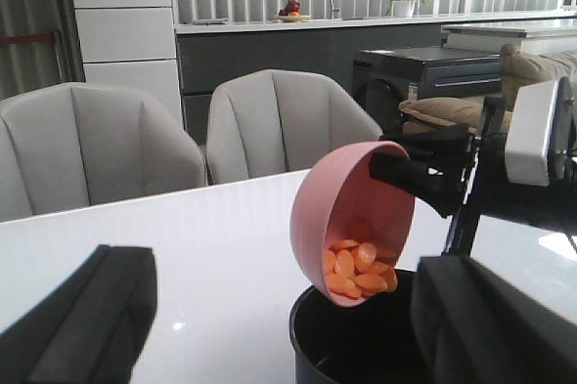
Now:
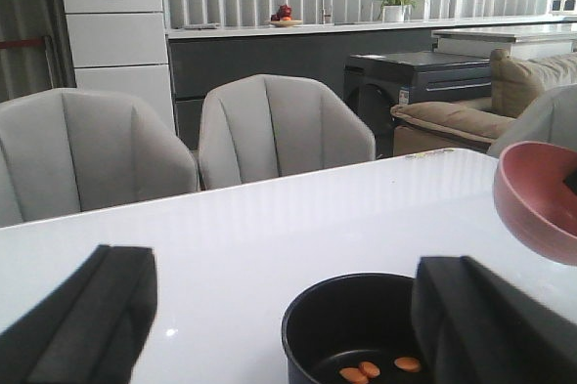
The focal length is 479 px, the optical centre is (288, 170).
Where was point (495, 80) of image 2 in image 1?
[505, 76]
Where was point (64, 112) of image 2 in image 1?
[73, 107]
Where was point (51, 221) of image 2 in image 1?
[60, 214]
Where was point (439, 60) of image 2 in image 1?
[448, 55]
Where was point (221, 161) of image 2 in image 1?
[229, 156]
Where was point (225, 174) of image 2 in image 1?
[233, 169]
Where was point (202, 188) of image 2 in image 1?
[210, 182]
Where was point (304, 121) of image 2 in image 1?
[312, 116]
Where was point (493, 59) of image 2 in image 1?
[503, 54]
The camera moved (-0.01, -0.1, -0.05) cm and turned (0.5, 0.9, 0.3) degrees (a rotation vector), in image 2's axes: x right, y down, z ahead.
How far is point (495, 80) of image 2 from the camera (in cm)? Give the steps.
Same point in image 1: (505, 76)
Lens distortion: small
With the camera's turn undone = (505, 76) rotated by (-0.5, -0.9, -0.3) degrees = (495, 80)
Disparity in x = 495 − 495 = 0 px, too small to triangulate
Depth by eye ≈ 205.3 cm
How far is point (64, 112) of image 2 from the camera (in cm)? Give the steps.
Same point in image 1: (73, 107)
Lens distortion: small
With the camera's turn undone = (73, 107) rotated by (-0.5, -0.9, -0.3) degrees = (64, 112)
Disparity in x = 64 − 64 = 0 px, too small to triangulate
Depth by eye ≈ 109.9 cm
